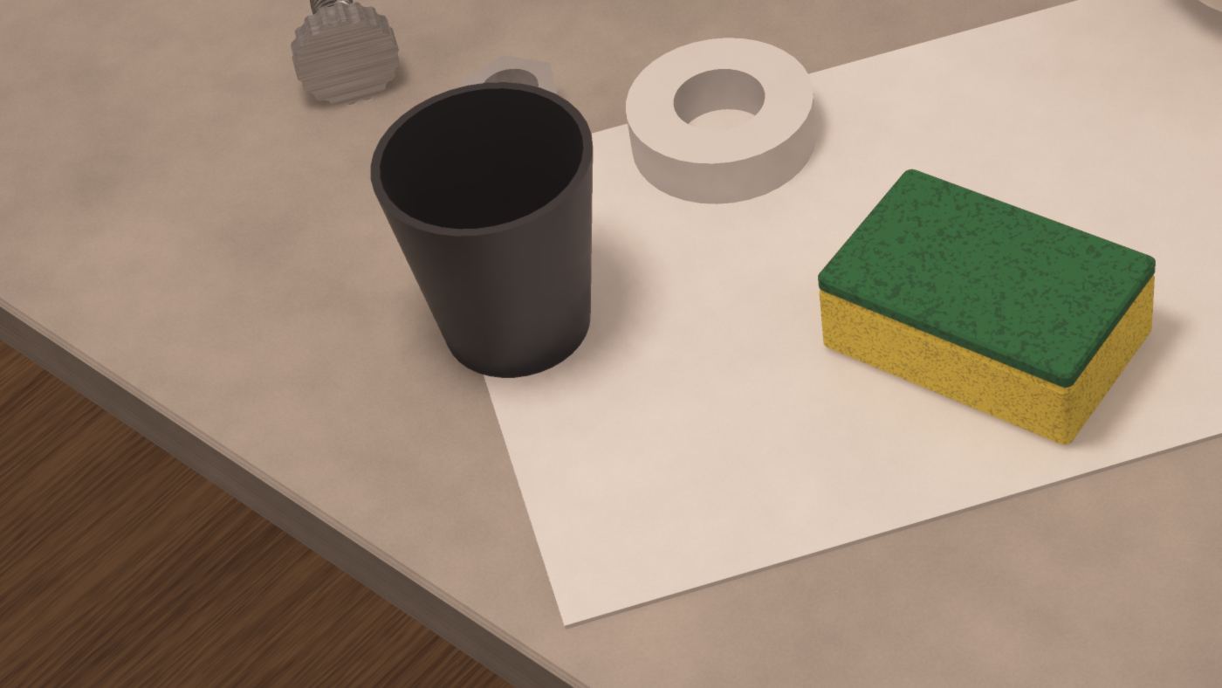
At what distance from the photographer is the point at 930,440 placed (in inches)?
29.68

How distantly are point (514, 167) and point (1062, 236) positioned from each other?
0.583 ft

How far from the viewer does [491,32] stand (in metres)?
0.919

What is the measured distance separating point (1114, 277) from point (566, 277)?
16.9 centimetres

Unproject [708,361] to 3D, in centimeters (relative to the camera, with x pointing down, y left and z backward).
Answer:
(0.6, -3.2, -78.8)

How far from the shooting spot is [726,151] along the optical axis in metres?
0.827

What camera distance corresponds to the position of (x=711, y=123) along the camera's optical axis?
34.10 inches

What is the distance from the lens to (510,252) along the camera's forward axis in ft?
2.431

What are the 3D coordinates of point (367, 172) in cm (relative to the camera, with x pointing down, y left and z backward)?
(-6.2, 8.8, -87.4)

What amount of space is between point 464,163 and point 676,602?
166 millimetres

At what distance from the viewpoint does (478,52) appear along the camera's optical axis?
912 millimetres

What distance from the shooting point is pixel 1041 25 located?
88.0 centimetres

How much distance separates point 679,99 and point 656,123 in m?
0.019

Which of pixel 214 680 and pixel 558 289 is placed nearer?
pixel 558 289

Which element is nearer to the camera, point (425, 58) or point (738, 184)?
point (738, 184)

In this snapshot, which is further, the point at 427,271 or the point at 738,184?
the point at 738,184

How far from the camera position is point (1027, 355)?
72.8 centimetres
